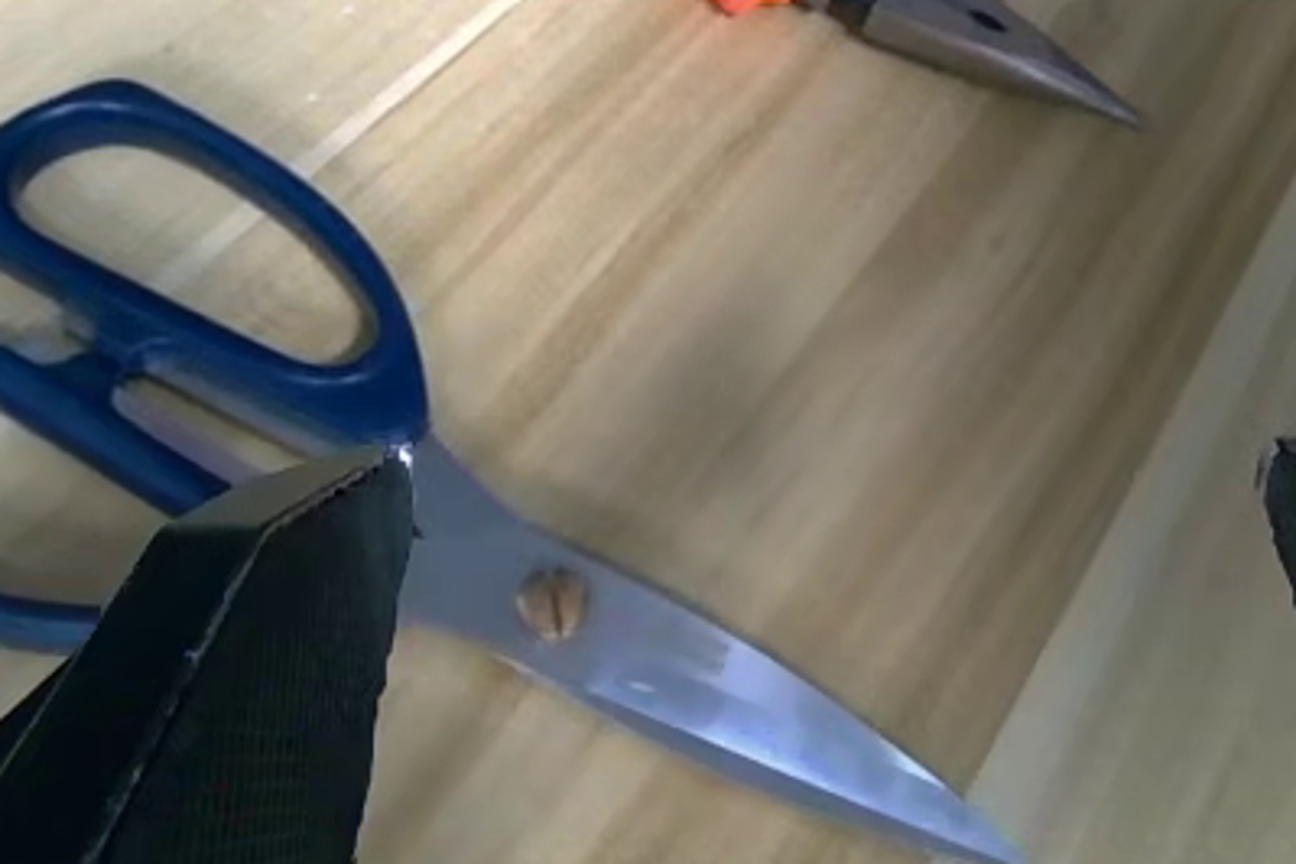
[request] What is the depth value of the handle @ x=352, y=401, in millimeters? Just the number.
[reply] 182
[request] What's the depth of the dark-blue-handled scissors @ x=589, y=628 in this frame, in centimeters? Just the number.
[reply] 17.4
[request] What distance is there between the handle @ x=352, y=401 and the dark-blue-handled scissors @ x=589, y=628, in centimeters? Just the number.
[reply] 4.7
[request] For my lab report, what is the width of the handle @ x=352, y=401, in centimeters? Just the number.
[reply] 4.2
